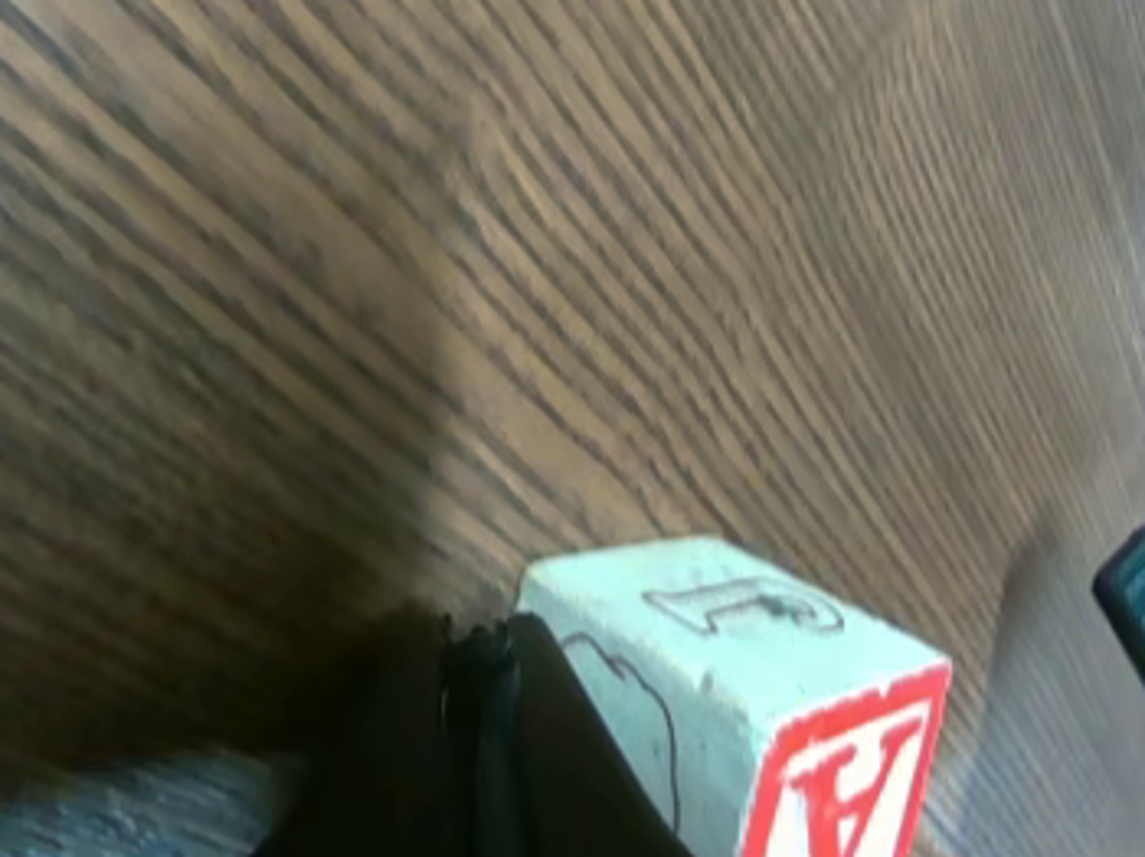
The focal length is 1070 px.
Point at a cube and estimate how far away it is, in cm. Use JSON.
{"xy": [767, 698], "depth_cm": 8.5}
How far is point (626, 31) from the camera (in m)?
0.097
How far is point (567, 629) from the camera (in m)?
0.099
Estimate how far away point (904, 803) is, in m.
0.098
